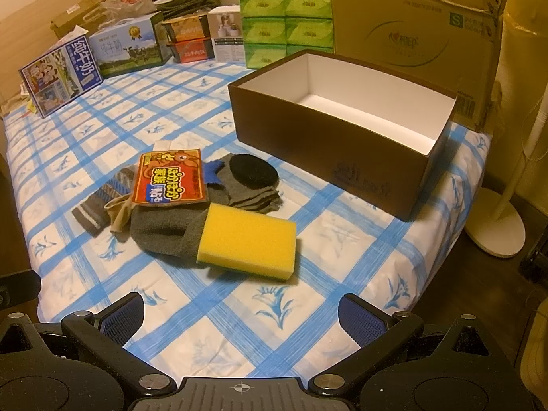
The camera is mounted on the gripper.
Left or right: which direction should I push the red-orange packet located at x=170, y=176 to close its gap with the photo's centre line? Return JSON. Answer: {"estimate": "right"}
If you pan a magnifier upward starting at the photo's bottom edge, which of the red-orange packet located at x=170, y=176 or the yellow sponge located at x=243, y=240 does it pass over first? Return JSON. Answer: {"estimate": "the yellow sponge"}
